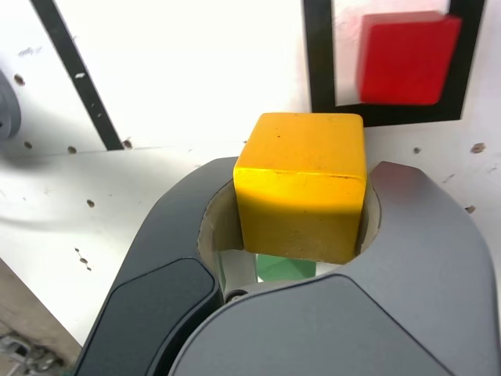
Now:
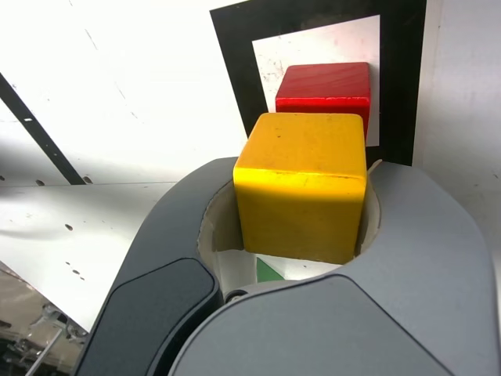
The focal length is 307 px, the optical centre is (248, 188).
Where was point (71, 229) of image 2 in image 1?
[93, 205]
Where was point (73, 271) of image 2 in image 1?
[80, 260]
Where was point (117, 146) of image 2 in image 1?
[170, 104]
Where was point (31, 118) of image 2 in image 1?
[83, 74]
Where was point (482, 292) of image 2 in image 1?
on the gripper
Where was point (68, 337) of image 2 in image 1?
[26, 372]
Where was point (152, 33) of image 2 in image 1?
out of view
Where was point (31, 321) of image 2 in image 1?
out of view
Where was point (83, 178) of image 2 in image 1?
[123, 142]
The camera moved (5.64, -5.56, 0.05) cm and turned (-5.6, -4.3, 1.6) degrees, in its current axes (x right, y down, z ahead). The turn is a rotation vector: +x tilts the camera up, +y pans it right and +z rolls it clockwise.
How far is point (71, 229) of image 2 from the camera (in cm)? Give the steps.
Match in image 1: (93, 205)
Lens distortion: small
With the camera's turn undone = (93, 205) rotated by (5.6, 4.3, -1.6) degrees = (121, 179)
Disparity in x = 121 - 71 = 50 px
Pixels from centre = 121 - 248 = -127 px
Depth = (focal length × move right - pixels from centre × move ahead) / disparity = (307 × 5.64 - (-127) × 0.05) / 50 = (1731.48 - (-6.35)) / 50 = 1737.83 / 50 = 34.8 cm
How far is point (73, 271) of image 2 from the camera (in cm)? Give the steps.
Match in image 1: (80, 260)
Lens distortion: small
With the camera's turn undone = (80, 260) rotated by (5.6, 4.3, -1.6) degrees = (113, 231)
Disparity in x = 113 - 73 = 40 px
Pixels from centre = 113 - 248 = -135 px
Depth = (focal length × move right - pixels from centre × move ahead) / disparity = (307 × 5.64 - (-135) × 0.05) / 40 = (1731.48 - (-6.75)) / 40 = 1738.23 / 40 = 43.5 cm
